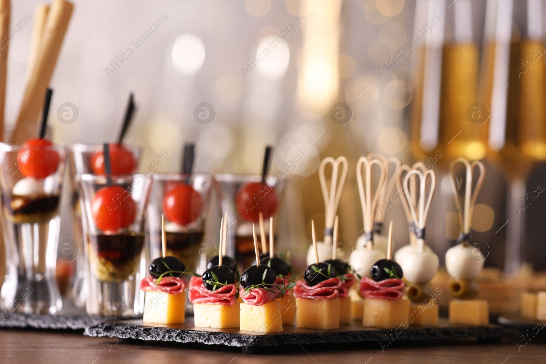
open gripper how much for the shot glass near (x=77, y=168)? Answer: 4.9 cm
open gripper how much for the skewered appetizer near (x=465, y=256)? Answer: 2.4 cm
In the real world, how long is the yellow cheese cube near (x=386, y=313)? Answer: 2.7 cm
